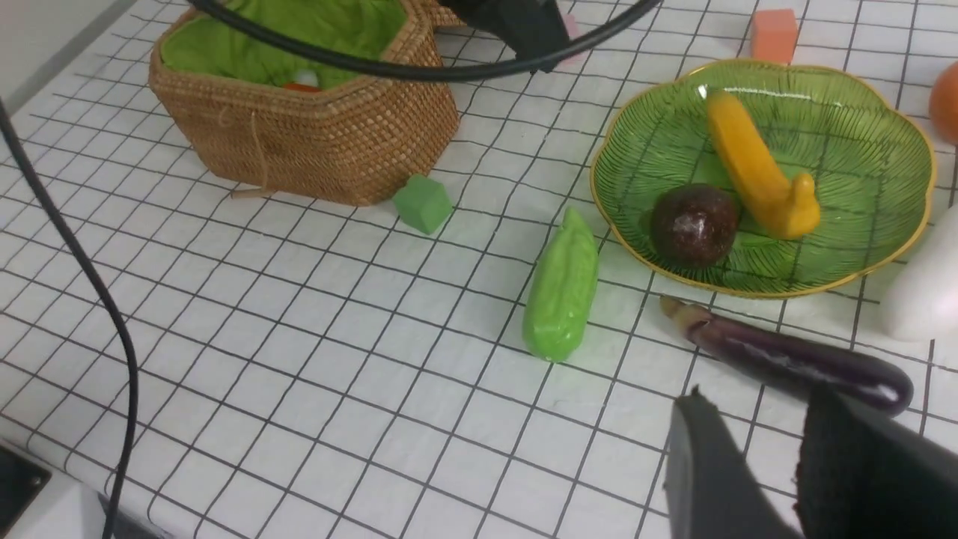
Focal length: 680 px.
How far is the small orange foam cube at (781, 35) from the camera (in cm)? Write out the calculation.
Actual size ~ 3.9 cm
Opposite edges: (752, 34), (797, 36)
Apparent size = sqrt((797 - 752)**2 + (36 - 34)**2) = 45 px
Depth = focal length * actual size / apparent size = 680 * 3.9 / 45 = 58.9 cm
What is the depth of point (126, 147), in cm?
78.9
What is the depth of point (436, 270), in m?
0.581
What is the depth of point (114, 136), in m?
0.808
